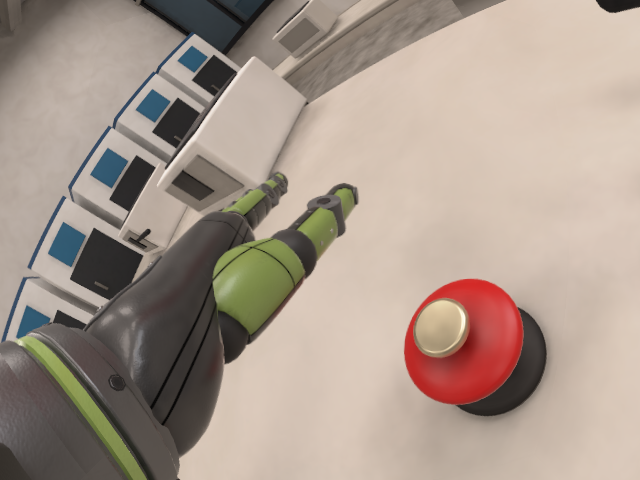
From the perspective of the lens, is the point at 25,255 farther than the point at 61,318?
Yes

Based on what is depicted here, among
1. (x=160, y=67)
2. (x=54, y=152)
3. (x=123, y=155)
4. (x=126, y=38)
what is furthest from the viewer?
(x=126, y=38)

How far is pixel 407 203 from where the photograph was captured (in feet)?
1.60

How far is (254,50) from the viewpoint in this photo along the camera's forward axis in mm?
4660

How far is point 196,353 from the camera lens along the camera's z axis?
0.243 feet

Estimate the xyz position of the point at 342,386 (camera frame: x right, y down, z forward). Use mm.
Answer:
(31, 201, 402)

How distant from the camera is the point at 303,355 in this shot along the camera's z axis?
19.30 inches

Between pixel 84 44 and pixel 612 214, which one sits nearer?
pixel 612 214

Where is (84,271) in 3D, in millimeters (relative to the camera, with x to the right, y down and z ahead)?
(-2230, 298, 2418)

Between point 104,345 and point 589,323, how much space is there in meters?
0.35

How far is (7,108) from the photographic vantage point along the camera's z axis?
2673mm

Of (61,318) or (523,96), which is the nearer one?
(523,96)

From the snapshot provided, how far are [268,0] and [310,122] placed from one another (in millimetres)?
4014

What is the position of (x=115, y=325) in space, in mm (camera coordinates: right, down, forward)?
(-52, 22, 67)

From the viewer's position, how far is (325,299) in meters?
0.52

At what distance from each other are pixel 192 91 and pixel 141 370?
4.02m

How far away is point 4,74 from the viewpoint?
2557 millimetres

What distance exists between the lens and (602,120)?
27.3cm

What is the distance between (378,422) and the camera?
1.094 ft

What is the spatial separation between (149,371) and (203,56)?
14.186 ft

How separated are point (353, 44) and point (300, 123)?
12.039 feet

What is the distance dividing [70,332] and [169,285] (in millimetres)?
33

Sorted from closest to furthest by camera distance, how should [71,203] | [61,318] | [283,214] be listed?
[283,214] → [61,318] → [71,203]
